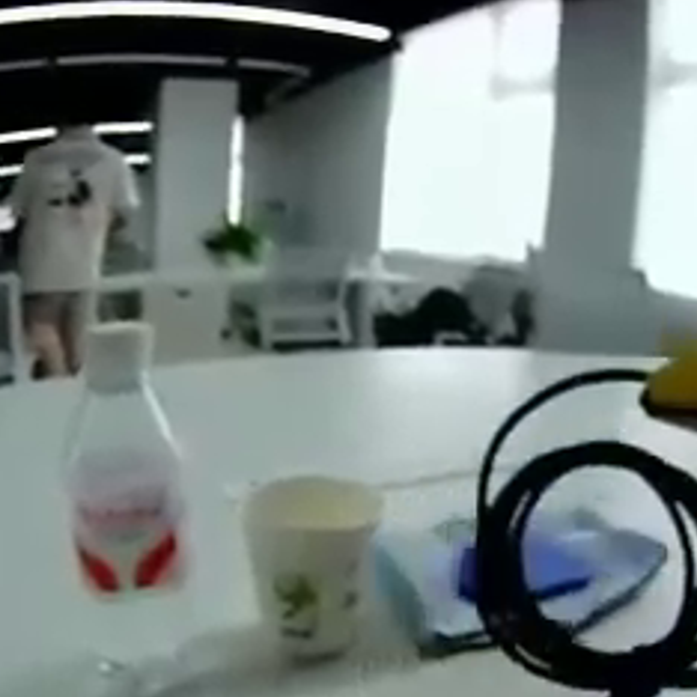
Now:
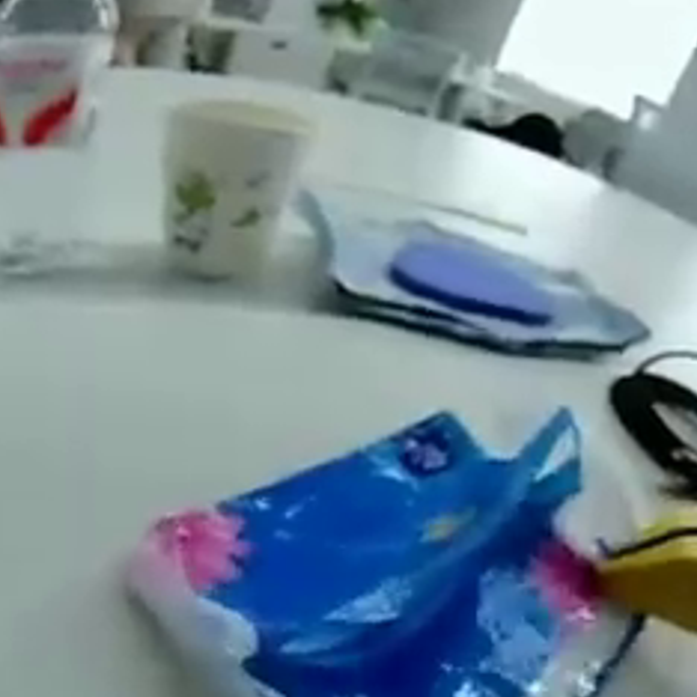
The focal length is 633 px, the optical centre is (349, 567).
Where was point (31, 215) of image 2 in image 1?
[153, 645]
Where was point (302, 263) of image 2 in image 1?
[390, 610]
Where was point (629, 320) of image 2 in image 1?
[646, 543]
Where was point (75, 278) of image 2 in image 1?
[208, 690]
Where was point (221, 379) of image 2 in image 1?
out of view
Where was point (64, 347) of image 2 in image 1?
out of view
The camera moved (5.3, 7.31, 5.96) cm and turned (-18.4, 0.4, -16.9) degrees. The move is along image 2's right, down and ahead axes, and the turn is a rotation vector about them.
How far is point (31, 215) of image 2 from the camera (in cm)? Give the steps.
In image 1: (153, 645)
Lens distortion: too large to triangulate
Depth ≈ 22.4 cm
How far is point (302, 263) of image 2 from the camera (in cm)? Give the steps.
In image 1: (390, 610)
Lens distortion: too large to triangulate
Depth ≈ 31.5 cm
